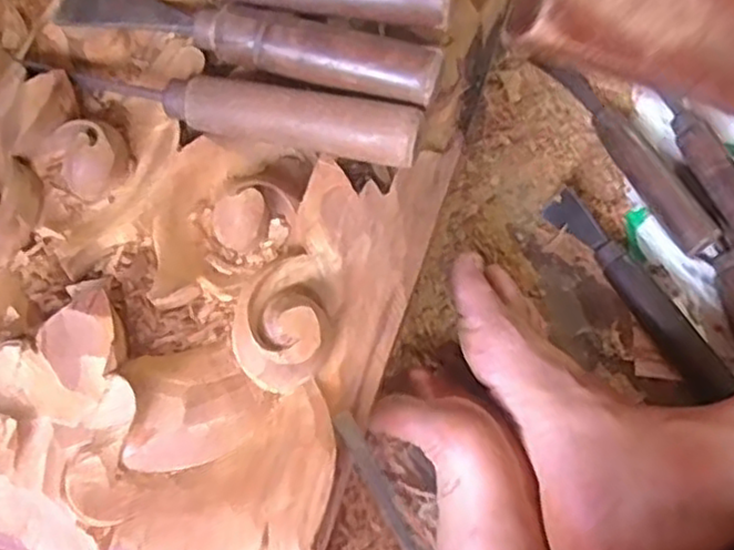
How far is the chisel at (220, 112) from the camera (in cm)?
35.2
